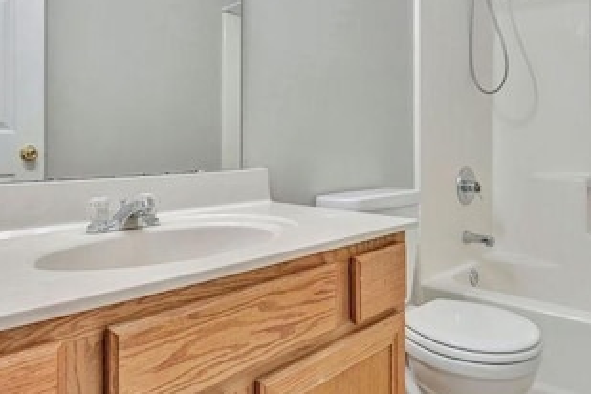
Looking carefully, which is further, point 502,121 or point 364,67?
point 502,121

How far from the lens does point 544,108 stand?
7.18 feet

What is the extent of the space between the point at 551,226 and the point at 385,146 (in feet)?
3.34

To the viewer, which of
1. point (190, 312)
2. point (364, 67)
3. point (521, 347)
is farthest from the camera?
point (364, 67)

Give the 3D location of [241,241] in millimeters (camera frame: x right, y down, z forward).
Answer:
(-110, 94, 1122)

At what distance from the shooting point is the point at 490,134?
2.37 metres

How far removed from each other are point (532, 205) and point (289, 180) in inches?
55.2

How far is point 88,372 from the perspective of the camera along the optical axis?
2.12 feet

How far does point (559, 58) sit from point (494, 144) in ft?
1.72

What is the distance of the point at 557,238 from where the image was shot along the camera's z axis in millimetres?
2171

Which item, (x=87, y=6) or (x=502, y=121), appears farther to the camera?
(x=502, y=121)

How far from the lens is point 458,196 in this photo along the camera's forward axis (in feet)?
7.05

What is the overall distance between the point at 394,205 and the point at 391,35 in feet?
2.28

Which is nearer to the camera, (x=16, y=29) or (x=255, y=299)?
(x=255, y=299)

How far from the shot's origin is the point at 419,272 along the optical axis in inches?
75.1

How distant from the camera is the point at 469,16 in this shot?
2.15 metres

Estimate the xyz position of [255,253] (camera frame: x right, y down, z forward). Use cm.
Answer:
(-6, 9, 80)

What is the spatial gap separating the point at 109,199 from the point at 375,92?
103 centimetres

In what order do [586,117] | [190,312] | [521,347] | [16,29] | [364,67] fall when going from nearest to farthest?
[190,312] < [16,29] < [521,347] < [364,67] < [586,117]

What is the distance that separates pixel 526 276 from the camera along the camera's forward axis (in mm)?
2225

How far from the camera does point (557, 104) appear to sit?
214cm

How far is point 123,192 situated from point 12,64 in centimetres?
34

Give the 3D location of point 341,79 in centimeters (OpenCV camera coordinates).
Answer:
(17, -42, 164)
